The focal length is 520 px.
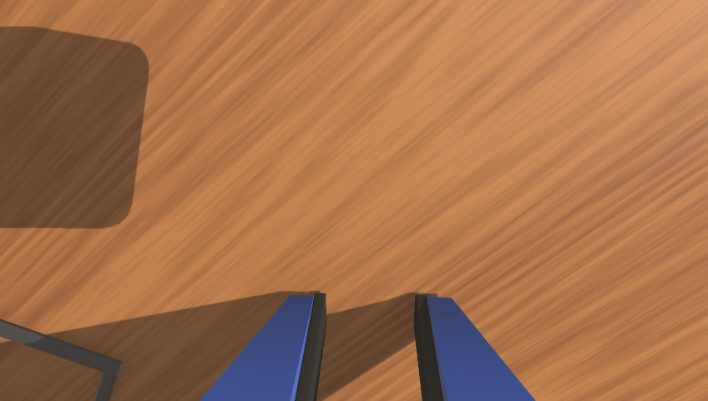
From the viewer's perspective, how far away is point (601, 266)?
10.5cm

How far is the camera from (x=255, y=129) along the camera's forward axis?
96mm

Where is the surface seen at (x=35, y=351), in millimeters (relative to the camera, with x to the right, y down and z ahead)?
(-71, 34, 117)

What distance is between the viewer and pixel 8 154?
9.9cm

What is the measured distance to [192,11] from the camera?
0.291ft

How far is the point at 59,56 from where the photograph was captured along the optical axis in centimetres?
9.2

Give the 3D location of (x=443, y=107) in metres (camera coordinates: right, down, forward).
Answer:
(0.016, -0.017, 0.094)

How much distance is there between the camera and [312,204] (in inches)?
3.99

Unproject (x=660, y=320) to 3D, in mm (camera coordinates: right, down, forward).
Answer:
(64, 25, 109)

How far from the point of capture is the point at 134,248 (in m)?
0.106

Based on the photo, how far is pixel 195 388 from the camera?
120 millimetres

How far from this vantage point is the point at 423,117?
0.094m
